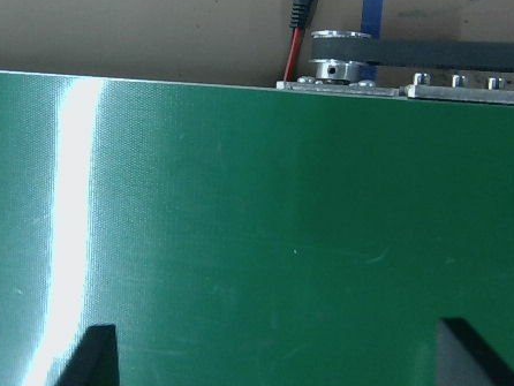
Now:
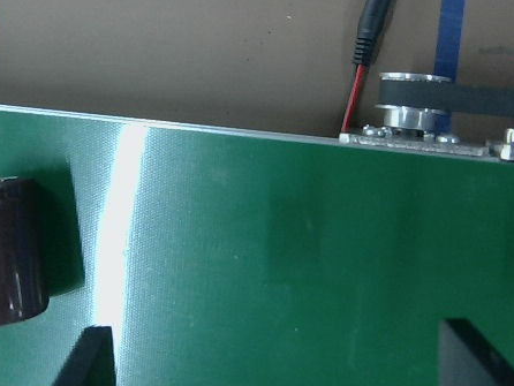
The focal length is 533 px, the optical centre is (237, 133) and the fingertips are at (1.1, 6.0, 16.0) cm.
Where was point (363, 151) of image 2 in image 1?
[295, 95]
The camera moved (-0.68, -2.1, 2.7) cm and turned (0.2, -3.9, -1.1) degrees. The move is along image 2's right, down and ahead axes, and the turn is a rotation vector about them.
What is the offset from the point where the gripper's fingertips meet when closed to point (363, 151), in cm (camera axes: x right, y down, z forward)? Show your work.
Same point in image 1: (295, 95)
Lens distortion: small
With the camera's turn undone = (295, 95) rotated by (-0.2, 3.9, 1.1) degrees = (333, 98)
Shift in y = 98 - 151 = -53 px
Pixels from centre = 98 - 133 = -35 px
Depth = (focal length * move down - pixels from centre * move ahead) / shift = (533 * (-2.1) - (-35) * 2.7) / (-53) = (-1119.3 - (-94.5)) / (-53) = -1024.8 / (-53) = 19.3 cm
Right of the camera = (x - centre x) * depth / focal length = (363 - 237) * 19.3 / 533 = 4.6 cm
Down from the camera = (y - centre y) * depth / focal length = (151 - 133) * 19.3 / 533 = 0.7 cm
From the fingertips = (right, down, depth) - fingertips = (4.6, 0.7, 19.3) - (1.1, 6.0, 16.0) = (3.5, -5.3, 3.3) cm
Between the fingers? no
